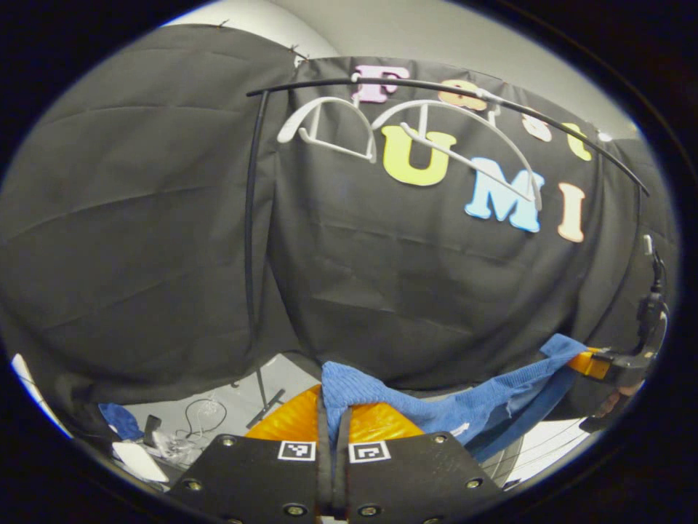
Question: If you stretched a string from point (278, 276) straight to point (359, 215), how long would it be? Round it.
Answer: Around 0.6 m, point to point.

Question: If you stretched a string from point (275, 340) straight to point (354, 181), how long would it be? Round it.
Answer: Around 1.3 m, point to point.

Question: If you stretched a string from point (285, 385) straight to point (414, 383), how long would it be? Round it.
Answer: Around 0.9 m, point to point.

